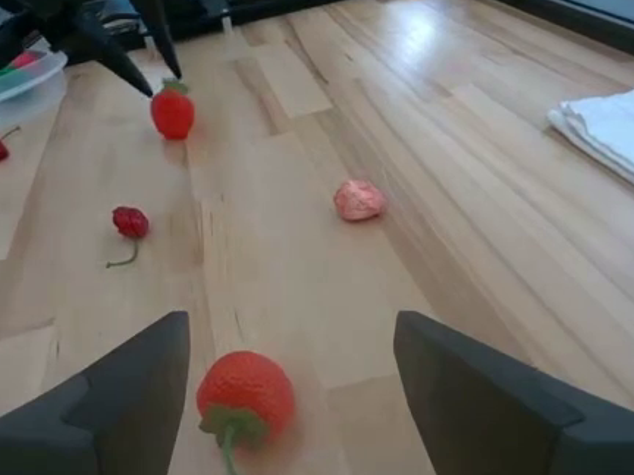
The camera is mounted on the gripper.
[INFO] farther target (point (88,82), point (505,371)): point (88,82)
[INFO] viewer distance to point (165,50) (cm): 35.0
[INFO] farther from viewpoint point (529,370) vs point (559,333): point (559,333)
[INFO] camera range to point (330,79) (cm): 47.4
[INFO] straight-line distance point (330,79) to point (529,370) (cm): 43.1
